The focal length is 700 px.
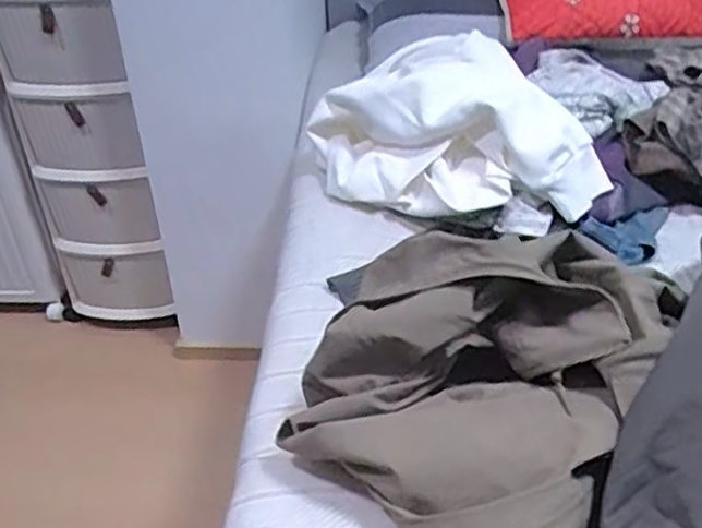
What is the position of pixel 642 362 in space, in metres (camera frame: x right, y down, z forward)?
(0.240, 0.081, 0.579)

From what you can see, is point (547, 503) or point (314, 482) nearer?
point (547, 503)

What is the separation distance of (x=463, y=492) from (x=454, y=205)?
46.6 cm

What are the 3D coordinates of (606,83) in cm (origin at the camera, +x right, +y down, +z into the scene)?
(36.0, -25.4, 99.1)

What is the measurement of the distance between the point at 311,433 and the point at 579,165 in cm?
55.0

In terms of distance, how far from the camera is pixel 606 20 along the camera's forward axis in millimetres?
1321

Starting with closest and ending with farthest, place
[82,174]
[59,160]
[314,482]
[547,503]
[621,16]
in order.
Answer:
[547,503]
[314,482]
[621,16]
[82,174]
[59,160]

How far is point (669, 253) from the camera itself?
949 millimetres

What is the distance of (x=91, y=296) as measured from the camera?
5.956 feet

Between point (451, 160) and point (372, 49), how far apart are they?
56.0 centimetres

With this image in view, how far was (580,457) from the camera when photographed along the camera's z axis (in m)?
0.552

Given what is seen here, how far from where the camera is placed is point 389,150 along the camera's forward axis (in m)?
1.051

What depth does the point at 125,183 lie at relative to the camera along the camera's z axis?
4.967ft

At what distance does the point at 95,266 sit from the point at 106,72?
22.45 inches

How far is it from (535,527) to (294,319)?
15.94 inches

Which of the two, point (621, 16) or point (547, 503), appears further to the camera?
point (621, 16)

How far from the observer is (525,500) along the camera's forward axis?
1.697ft

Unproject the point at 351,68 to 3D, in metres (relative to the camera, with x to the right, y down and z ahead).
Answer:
(0.001, -0.441, 1.585)

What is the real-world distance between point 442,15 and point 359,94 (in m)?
0.502

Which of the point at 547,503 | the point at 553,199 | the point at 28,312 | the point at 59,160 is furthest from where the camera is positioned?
the point at 28,312

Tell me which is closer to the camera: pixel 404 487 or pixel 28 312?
pixel 404 487

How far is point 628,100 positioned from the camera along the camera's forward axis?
3.276ft

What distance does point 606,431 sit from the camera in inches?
22.60
